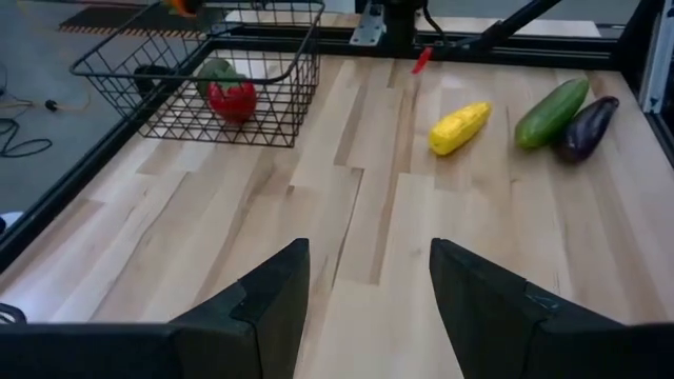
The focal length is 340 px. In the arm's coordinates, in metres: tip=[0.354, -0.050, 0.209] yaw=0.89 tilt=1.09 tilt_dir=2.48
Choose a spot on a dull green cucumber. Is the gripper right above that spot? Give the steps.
Dull green cucumber: at (543, 122)
Where the gripper would land: below the image
Error right in the image ≈ 0.237 m
Error up in the image ≈ 0.289 m
Image right, in the arm's axes = (cos(yaw), sin(yaw)) = (cos(0.89), sin(0.89)) = (0.629, 0.777)
Image up, in the arm's axes = (-sin(yaw), cos(yaw)) = (-0.777, 0.629)
Move = error right × image right + error up × image up = 0.237 × (0.629, 0.777) + 0.289 × (-0.777, 0.629) = (-0.075, 0.366) m
Goal = tip + move = (0.354, -0.050) + (-0.075, 0.366) = (0.279, 0.316) m
Length of the move = √((-0.075)² + 0.366²) = 0.374 m
Lined up (within 0.02 m)? 0.374 ≥ 0.02, so no
